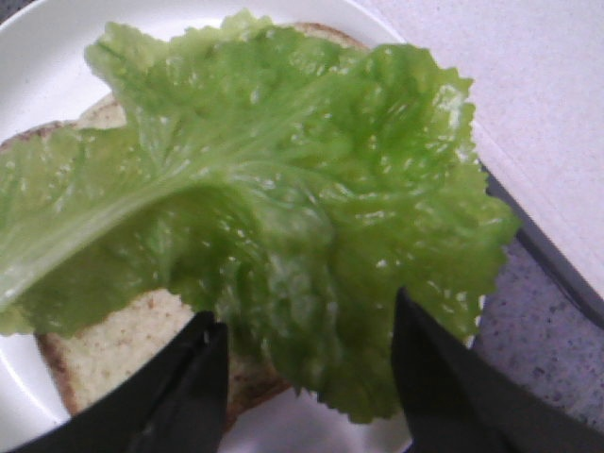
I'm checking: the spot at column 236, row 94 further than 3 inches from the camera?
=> yes
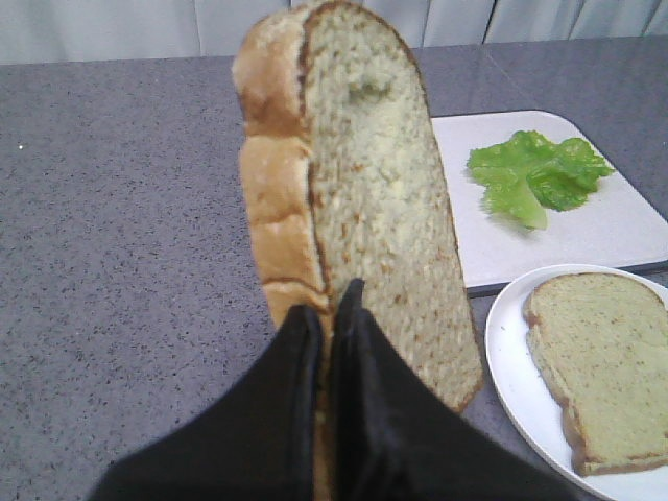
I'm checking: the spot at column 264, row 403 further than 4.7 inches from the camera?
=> no
